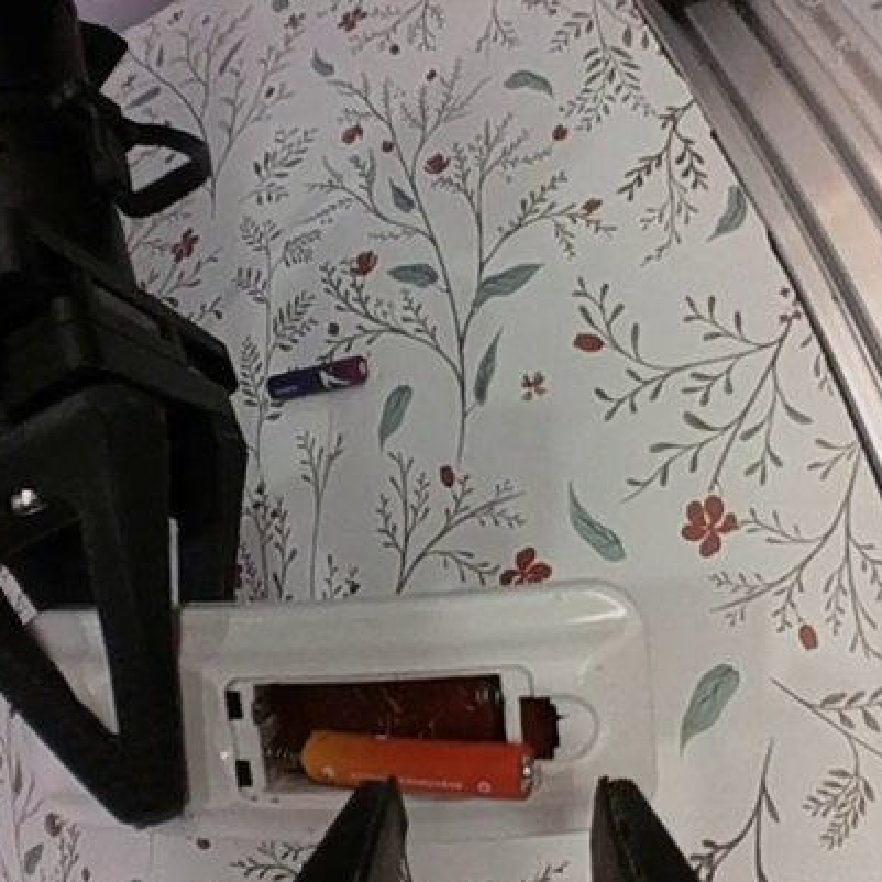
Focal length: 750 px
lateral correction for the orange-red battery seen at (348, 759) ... Left.
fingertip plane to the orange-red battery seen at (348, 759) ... 2.6 centimeters.
